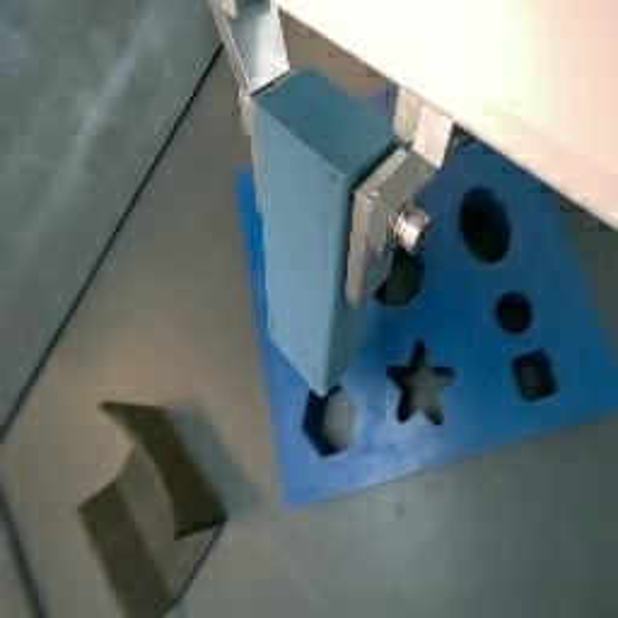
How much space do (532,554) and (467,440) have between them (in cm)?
8.7

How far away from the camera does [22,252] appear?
45.4cm

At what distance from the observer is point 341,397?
33.1 centimetres

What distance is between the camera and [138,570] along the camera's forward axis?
359mm

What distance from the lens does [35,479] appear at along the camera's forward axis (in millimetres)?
459

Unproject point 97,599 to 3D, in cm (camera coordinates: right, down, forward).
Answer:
(-21.6, 23.1, 39.5)

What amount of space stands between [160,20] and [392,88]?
298 mm

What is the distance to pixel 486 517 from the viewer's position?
0.279 m

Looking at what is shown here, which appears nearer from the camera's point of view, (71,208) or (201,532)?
(201,532)

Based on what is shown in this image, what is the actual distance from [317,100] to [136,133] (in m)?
0.405

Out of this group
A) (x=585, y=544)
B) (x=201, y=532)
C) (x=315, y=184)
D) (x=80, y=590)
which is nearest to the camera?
(x=315, y=184)

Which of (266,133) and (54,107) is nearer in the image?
(266,133)

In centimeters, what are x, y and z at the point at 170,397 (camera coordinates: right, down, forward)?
(-14.2, 7.1, 40.5)

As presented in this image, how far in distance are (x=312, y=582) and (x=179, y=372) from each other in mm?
206

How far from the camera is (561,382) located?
0.234 metres

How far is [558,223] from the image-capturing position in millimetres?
250

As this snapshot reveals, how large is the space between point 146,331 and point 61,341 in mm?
141

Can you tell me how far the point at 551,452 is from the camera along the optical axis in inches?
10.67

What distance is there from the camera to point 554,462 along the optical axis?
27.0cm

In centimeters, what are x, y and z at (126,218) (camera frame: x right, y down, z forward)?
(-22.3, -8.6, 47.7)

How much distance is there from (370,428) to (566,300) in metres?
0.143

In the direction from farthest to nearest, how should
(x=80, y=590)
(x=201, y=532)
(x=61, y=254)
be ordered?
(x=61, y=254), (x=80, y=590), (x=201, y=532)

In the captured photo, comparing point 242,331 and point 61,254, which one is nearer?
point 242,331
